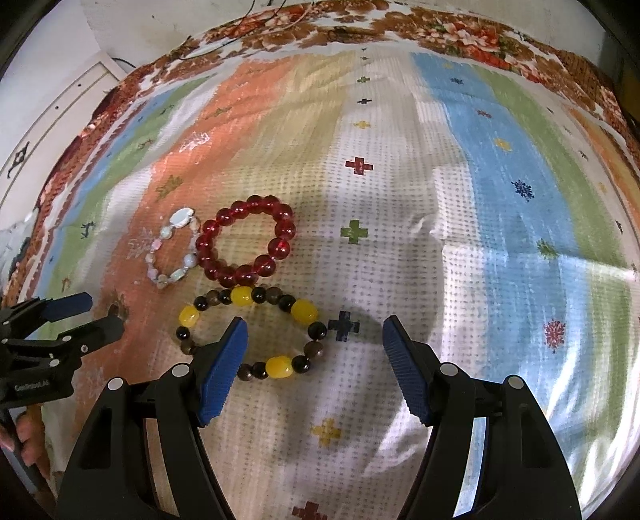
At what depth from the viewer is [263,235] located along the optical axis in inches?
6.33

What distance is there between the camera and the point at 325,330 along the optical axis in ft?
0.40

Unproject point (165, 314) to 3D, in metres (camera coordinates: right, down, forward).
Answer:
(-0.109, 0.037, 0.147)

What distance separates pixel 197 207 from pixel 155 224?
51 mm

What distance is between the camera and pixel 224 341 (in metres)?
0.09

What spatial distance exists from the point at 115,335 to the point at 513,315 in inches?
9.94

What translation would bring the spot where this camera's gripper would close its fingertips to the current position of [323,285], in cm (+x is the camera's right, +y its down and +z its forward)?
(0.1, -2.4, 0.8)

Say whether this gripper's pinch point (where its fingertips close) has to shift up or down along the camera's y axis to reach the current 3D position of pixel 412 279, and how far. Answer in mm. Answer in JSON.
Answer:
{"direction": "up", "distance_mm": 27}

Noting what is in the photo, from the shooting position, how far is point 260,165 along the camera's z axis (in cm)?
19.2

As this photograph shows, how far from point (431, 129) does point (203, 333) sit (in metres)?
0.24

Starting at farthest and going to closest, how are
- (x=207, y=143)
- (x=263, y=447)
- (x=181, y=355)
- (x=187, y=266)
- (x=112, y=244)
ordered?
(x=207, y=143)
(x=112, y=244)
(x=187, y=266)
(x=181, y=355)
(x=263, y=447)

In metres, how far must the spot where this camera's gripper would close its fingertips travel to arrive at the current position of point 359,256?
0.05

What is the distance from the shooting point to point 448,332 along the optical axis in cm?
11.4

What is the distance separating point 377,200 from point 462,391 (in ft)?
0.41

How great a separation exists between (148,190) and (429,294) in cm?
28.4

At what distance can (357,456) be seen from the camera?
3.72 inches

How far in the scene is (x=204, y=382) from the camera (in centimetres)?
6.8

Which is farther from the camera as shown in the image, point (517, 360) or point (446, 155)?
point (446, 155)

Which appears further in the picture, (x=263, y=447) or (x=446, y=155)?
(x=446, y=155)

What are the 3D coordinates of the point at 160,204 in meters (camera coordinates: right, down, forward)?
(-0.157, -0.057, 0.202)

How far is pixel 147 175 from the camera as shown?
0.748ft

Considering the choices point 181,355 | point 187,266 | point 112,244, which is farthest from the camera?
point 112,244

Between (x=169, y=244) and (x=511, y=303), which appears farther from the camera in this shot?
(x=169, y=244)

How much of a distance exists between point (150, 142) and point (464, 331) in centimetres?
43.6

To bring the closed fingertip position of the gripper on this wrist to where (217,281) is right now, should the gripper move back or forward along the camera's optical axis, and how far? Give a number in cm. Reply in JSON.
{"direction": "forward", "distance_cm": 2.4}

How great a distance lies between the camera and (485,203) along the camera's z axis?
0.463ft

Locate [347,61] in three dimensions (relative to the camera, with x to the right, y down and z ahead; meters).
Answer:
(0.043, -0.309, 0.285)
